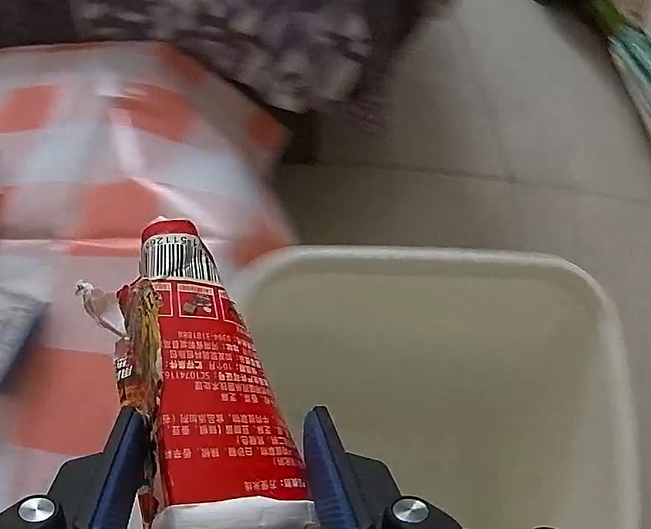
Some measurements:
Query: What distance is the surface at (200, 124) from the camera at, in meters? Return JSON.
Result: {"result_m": 0.338}
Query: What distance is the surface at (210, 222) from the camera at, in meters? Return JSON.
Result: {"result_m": 0.265}
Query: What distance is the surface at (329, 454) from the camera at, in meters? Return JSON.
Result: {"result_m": 0.095}
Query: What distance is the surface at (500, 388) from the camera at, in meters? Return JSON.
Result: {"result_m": 0.320}
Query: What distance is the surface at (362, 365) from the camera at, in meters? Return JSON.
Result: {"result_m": 0.293}
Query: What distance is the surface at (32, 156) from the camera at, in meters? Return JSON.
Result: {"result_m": 0.286}
